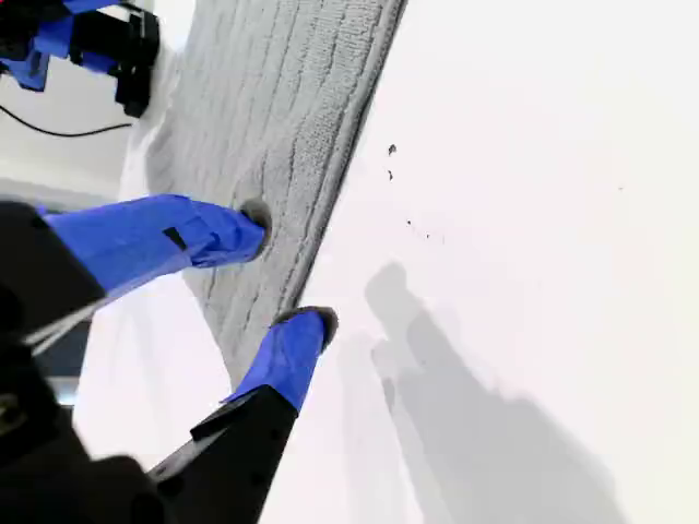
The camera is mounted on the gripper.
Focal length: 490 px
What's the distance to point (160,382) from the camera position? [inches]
Estimated at 12.8 inches.

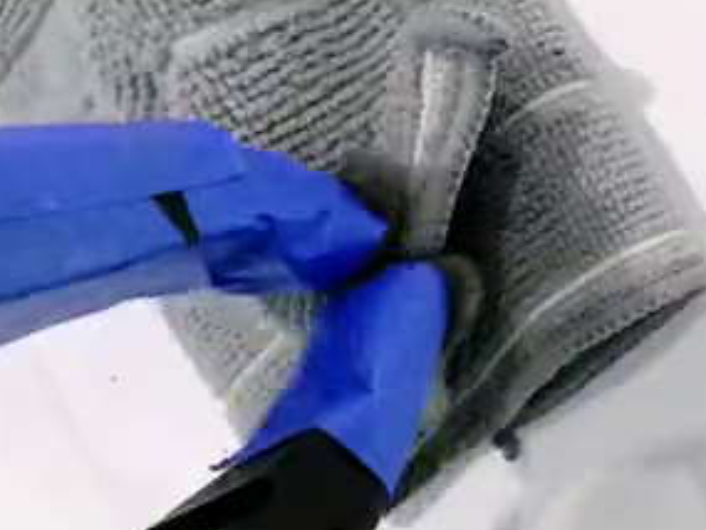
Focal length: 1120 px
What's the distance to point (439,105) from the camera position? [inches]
Estimated at 5.5 inches.

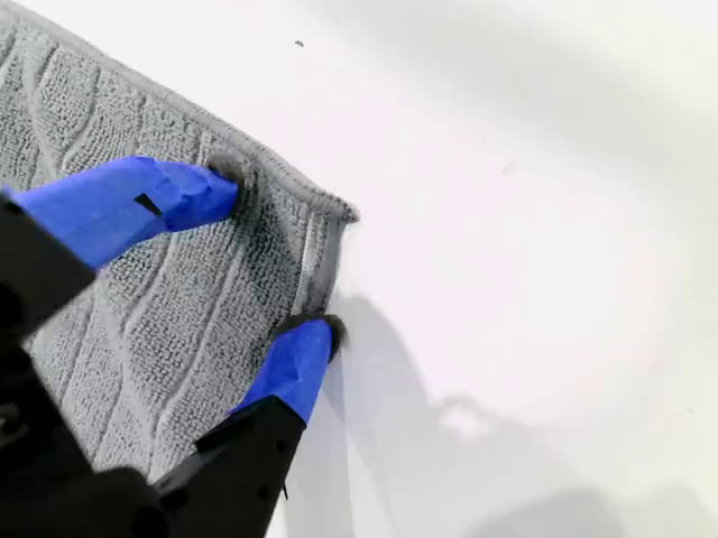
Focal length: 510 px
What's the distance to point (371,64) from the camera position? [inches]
Estimated at 5.0 inches.

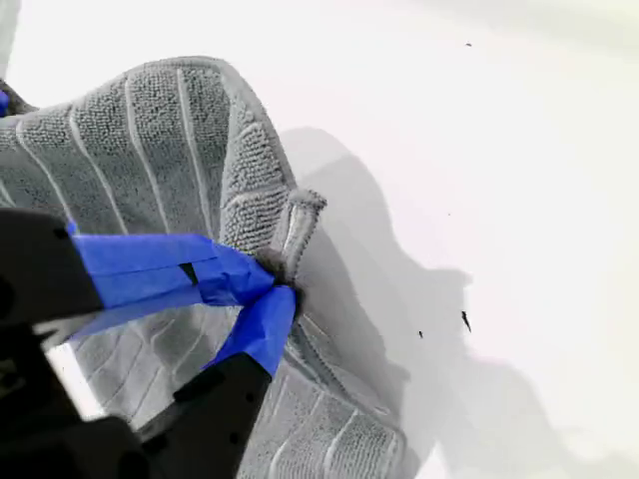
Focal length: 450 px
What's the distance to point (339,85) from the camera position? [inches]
Estimated at 9.2 inches.

